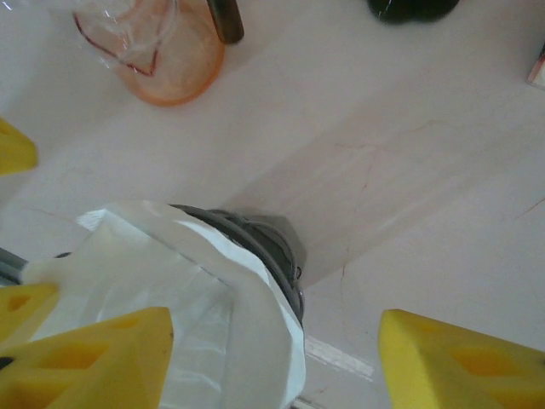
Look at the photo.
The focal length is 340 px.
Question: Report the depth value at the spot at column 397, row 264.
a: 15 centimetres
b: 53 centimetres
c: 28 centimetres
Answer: c: 28 centimetres

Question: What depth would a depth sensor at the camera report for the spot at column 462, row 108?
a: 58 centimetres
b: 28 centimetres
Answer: b: 28 centimetres

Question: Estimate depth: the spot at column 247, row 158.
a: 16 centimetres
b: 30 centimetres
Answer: b: 30 centimetres

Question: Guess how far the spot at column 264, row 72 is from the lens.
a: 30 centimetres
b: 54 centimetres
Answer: a: 30 centimetres

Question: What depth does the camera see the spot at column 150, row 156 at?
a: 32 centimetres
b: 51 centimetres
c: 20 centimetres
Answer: a: 32 centimetres

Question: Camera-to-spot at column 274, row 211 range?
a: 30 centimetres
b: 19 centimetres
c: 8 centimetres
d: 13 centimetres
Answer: a: 30 centimetres

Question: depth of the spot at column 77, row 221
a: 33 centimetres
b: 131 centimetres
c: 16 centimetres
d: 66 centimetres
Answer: a: 33 centimetres

